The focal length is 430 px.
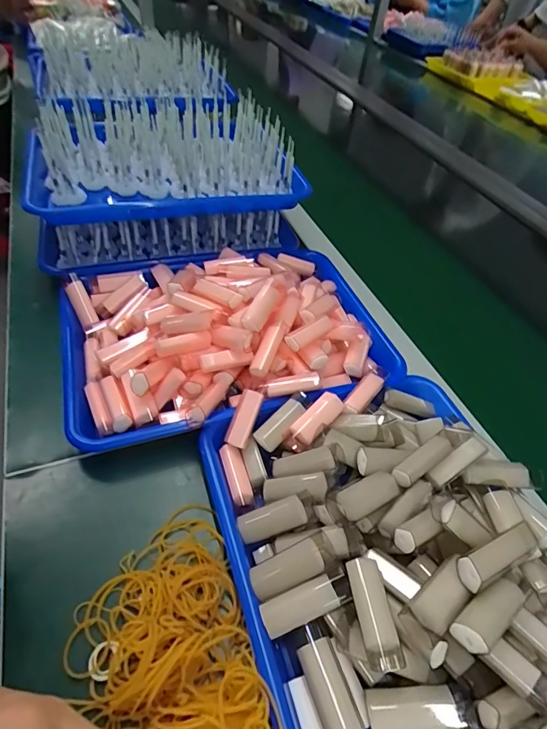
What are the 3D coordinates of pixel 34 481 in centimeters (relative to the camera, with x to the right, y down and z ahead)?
(-20.2, 9.9, 36.7)

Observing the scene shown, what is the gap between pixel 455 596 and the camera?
261 mm

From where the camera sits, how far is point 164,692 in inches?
10.50

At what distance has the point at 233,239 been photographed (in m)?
0.596

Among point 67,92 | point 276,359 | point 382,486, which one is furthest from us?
point 67,92

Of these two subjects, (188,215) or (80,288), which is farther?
(188,215)

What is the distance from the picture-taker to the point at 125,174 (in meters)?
0.523

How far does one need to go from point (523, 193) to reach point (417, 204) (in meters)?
0.427

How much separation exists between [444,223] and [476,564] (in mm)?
2044

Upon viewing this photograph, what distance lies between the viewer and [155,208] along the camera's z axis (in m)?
0.485

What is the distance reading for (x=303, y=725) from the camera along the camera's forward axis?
0.262 m

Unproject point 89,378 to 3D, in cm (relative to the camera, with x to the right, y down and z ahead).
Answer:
(-17.3, 1.3, 40.9)

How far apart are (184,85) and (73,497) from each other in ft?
2.324

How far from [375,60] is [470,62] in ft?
1.596

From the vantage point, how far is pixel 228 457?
37.5cm

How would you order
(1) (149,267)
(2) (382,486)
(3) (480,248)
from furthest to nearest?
(3) (480,248)
(1) (149,267)
(2) (382,486)

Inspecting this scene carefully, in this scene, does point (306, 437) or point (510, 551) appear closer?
point (510, 551)

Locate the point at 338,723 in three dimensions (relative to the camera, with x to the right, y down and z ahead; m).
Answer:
(0.038, 0.212, 0.256)

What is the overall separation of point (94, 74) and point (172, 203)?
44.6 centimetres

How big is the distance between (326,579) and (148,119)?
1.866 ft

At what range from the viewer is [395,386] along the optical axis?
0.431 metres

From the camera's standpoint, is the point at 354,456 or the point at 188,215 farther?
the point at 188,215

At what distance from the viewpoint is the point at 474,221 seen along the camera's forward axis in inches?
77.49
